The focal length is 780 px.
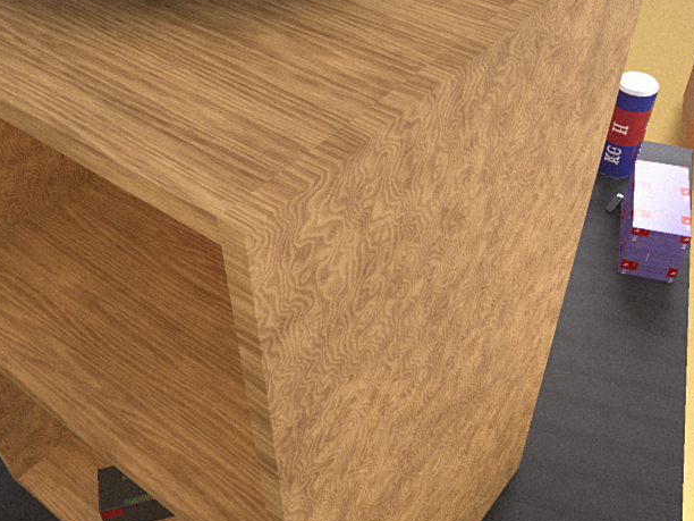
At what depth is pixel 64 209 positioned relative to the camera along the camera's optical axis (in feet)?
1.97

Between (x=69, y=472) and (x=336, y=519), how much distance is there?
430mm

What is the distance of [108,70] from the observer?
0.27m

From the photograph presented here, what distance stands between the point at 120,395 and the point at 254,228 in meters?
0.30

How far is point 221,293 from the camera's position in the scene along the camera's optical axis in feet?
1.75

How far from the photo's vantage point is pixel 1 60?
277 millimetres

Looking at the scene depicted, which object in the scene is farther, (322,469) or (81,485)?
(81,485)

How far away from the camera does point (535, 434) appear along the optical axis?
2.452 feet

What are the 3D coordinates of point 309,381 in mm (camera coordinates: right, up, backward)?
(-14, -44, -281)

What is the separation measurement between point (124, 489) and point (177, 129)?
49.5 centimetres

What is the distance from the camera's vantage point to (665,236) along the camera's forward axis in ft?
2.79

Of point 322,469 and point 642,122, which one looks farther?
point 642,122

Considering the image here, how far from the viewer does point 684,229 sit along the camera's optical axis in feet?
2.79

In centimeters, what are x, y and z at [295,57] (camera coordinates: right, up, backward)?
(-1.8, 7.2, -27.7)

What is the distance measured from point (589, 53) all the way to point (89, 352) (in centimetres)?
34.6

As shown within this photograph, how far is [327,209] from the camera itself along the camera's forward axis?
23.8cm
